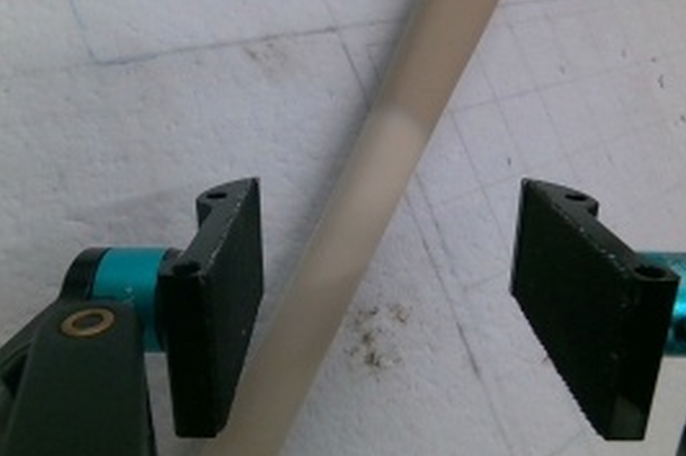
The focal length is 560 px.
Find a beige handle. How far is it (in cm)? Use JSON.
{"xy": [447, 24], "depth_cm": 15.9}
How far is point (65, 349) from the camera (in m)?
0.06
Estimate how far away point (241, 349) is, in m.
0.08
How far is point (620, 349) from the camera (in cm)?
7.2
